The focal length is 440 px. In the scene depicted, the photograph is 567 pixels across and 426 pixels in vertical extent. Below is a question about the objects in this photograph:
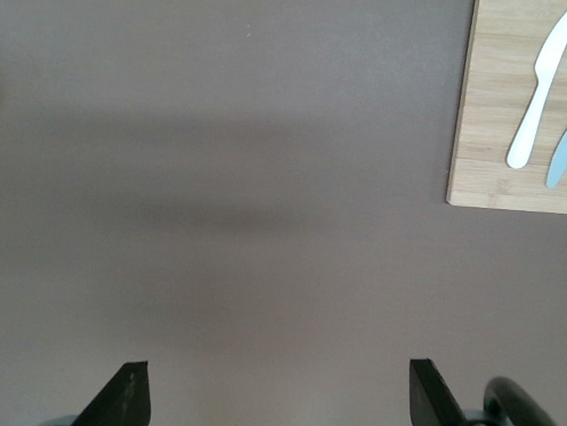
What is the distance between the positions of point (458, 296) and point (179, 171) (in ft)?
1.22

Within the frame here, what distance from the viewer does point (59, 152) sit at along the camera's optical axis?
1.750ft

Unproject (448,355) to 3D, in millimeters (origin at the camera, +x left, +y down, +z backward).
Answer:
(-215, 185, -563)

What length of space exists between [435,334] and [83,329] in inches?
18.08

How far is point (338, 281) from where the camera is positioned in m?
0.55

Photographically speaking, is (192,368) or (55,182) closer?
(55,182)

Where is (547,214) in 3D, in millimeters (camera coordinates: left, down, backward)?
(-311, 1, -501)

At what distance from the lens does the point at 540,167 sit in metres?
0.48

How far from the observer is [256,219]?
1.756 feet

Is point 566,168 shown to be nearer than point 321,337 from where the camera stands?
Yes

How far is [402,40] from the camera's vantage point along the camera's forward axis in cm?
46.5

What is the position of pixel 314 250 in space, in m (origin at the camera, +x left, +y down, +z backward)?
(-0.038, 0.046, -0.540)

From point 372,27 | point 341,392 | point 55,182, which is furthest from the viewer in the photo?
point 341,392

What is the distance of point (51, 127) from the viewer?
1.724 feet

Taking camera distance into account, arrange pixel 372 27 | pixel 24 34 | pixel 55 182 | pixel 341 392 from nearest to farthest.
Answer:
pixel 372 27, pixel 24 34, pixel 55 182, pixel 341 392

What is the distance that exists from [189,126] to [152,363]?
322 millimetres

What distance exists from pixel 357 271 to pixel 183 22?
0.35m

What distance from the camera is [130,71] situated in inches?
19.69

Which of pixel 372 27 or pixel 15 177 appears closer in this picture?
pixel 372 27

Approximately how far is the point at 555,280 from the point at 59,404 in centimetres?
68.1

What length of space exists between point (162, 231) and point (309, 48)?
27.7cm

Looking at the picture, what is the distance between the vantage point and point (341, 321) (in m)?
0.56

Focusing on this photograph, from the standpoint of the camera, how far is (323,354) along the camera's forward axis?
57.8 centimetres
